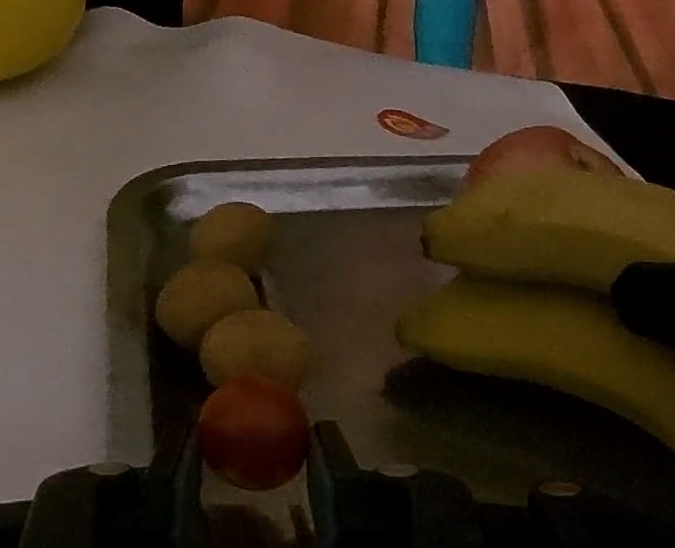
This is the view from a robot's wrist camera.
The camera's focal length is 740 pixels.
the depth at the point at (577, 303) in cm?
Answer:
20.4 cm.
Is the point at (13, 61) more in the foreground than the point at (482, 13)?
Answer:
Yes.
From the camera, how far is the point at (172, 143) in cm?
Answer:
33.4 cm.
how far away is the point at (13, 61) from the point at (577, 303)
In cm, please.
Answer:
29.5 cm.
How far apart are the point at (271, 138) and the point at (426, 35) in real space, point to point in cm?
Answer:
45.9 cm.
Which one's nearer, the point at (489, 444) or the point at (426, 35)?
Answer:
The point at (489, 444).
